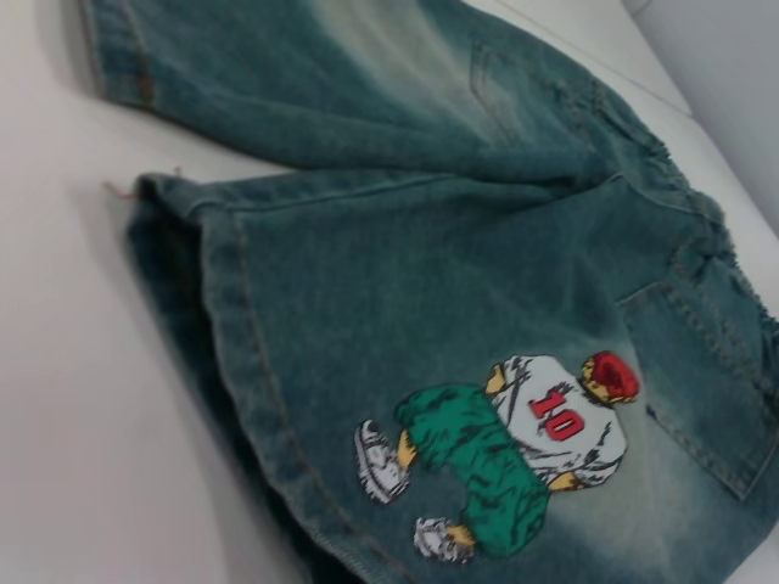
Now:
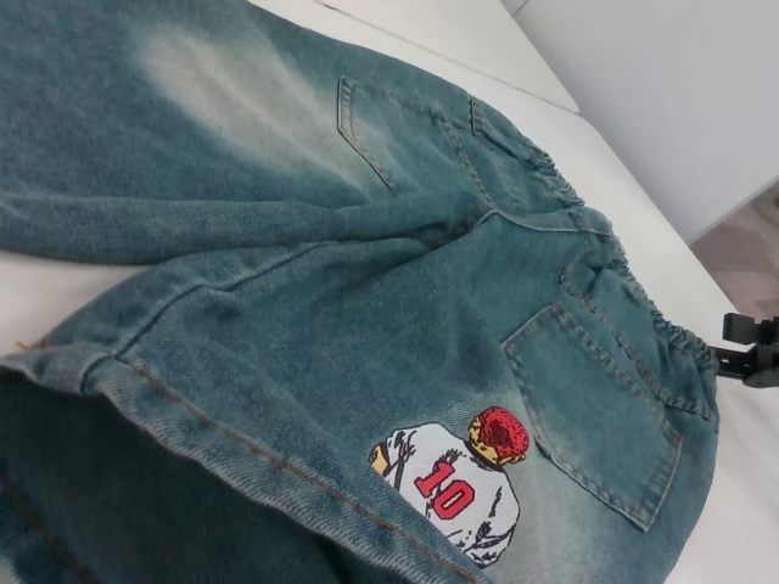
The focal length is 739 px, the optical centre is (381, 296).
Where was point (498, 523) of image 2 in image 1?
[606, 452]
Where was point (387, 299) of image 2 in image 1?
[514, 239]
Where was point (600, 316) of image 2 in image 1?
[707, 301]
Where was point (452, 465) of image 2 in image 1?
[564, 396]
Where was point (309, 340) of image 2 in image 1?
[444, 261]
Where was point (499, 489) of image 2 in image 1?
[608, 424]
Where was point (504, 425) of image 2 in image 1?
[616, 369]
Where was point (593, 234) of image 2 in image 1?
[707, 220]
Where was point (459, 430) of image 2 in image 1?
[572, 367]
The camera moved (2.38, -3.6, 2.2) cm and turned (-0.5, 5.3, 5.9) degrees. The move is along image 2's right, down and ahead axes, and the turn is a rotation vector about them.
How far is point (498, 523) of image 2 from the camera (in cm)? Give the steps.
Match in image 1: (606, 452)
Lens distortion: small
Corrected for the turn = (606, 452) rotated by (0.5, -5.3, -5.9) degrees = (547, 422)
Disparity in y = 422 - 523 = -101 px
Pixels from centre = 422 - 296 = 126 px
Depth = (focal length · move down - pixels from centre · move ahead) / disparity = (739 · (-3.6) - 126 · 2.2) / (-101) = (-2660.4 - 277.2) / (-101) = -2937.6 / (-101) = 29.1 cm
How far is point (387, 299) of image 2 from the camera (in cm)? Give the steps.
Match in image 1: (514, 239)
Lens distortion: small
Corrected for the turn = (514, 239) rotated by (0.5, -5.3, -5.9) degrees = (438, 223)
Disparity in y = 223 - 299 = -76 px
Pixels from centre = 223 - 296 = -73 px
Depth = (focal length · move down - pixels from centre · move ahead) / disparity = (739 · (-3.6) - (-73) · 2.2) / (-76) = (-2660.4 - (-160.6)) / (-76) = -2499.8 / (-76) = 32.9 cm
